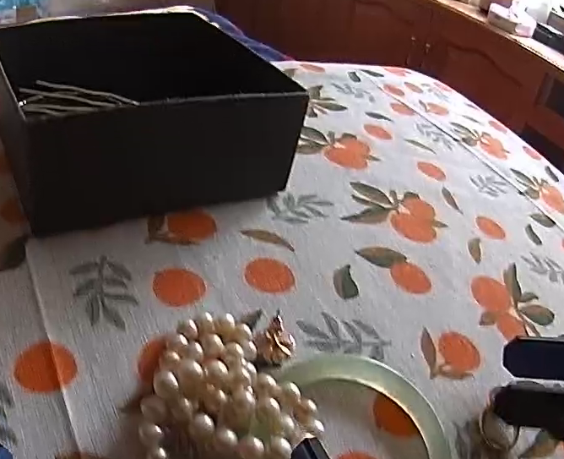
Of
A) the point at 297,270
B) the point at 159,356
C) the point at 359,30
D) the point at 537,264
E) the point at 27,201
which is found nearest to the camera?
the point at 159,356

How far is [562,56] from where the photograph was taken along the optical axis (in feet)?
4.347

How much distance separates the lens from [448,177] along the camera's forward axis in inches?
13.20

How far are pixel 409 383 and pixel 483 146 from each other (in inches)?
10.71

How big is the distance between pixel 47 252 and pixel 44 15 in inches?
74.96

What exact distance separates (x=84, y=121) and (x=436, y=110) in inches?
13.17

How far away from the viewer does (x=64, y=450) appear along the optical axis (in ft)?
0.437

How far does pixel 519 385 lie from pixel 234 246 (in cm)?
13.2

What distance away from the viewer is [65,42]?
0.875 feet

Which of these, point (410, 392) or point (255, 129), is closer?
point (410, 392)

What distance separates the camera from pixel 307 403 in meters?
0.154

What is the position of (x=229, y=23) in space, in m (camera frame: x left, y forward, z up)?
(0.127, 1.460, 0.615)

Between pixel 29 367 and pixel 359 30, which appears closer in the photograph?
pixel 29 367

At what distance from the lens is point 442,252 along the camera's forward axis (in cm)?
26.5

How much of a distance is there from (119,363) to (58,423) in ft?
0.100

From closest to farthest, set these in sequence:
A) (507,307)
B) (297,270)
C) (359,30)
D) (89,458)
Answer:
(89,458), (297,270), (507,307), (359,30)

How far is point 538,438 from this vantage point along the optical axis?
18.6cm

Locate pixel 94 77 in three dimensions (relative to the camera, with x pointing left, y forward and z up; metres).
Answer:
(0.106, 0.287, 0.094)

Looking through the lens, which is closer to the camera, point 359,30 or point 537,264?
point 537,264

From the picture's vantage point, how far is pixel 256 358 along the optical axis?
0.576 ft

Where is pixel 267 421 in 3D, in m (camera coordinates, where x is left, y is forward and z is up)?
(0.003, 0.145, -0.056)

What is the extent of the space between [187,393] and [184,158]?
10.6 centimetres

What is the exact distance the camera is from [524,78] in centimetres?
123.2
